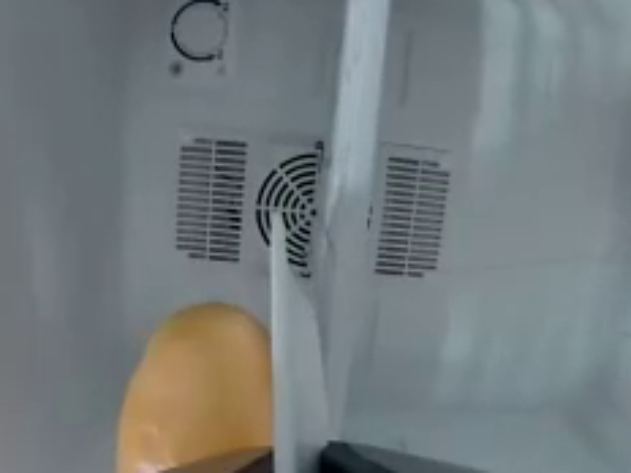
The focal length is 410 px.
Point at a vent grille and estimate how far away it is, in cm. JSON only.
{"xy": [216, 164], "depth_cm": 27.8}
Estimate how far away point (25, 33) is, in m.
0.15
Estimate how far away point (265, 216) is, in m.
0.28
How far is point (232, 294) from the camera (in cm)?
29.6
